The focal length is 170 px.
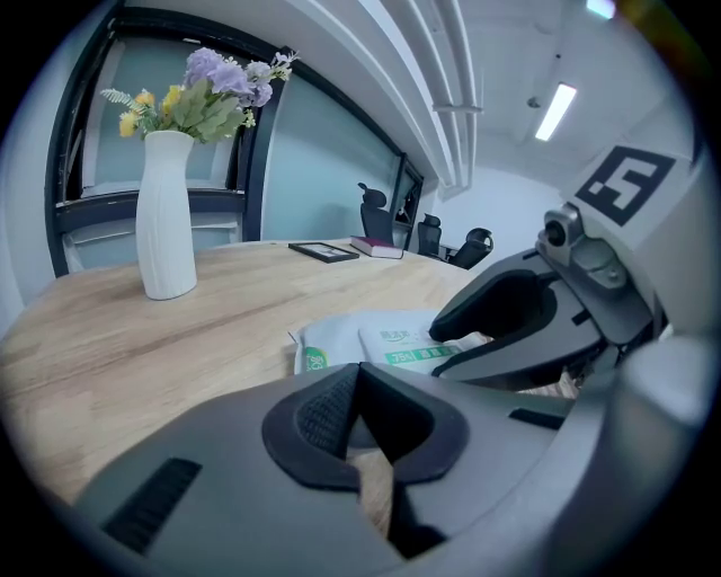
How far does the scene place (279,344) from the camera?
166 millimetres

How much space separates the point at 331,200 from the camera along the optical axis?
124.8 cm

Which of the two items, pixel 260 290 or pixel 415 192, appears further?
pixel 415 192

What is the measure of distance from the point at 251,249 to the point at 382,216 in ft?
3.513

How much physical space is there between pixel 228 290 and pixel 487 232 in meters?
1.654

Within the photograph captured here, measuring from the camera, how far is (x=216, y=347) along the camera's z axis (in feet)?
0.447

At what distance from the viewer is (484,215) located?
111.71 inches

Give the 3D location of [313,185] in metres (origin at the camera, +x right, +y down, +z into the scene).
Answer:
(-0.308, -0.681, 1.060)

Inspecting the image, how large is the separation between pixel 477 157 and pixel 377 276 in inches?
163.41

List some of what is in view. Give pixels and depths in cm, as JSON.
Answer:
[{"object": "lid", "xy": [398, 335], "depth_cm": 14.3}]

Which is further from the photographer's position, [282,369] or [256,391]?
[282,369]

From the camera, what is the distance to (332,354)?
0.128 metres

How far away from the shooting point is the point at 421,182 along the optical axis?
2.645 metres

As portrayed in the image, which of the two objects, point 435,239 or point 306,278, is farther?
point 435,239

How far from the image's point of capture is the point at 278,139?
2.378 feet

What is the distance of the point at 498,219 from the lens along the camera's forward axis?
107.19 inches

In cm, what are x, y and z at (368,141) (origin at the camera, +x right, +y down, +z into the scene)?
(9.9, -133.3, 131.3)

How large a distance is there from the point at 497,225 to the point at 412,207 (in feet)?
6.042
